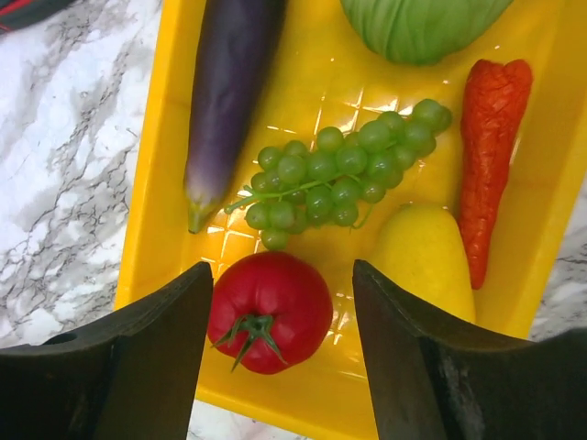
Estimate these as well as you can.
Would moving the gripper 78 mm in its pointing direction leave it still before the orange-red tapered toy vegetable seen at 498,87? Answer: Yes
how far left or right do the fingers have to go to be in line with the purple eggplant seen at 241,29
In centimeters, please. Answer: Left: 2.6 cm
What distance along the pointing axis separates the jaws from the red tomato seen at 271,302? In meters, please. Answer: Approx. 0.019 m
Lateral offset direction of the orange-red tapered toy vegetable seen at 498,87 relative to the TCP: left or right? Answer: Right
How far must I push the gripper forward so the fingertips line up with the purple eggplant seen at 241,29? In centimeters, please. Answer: Approx. 14.8 cm
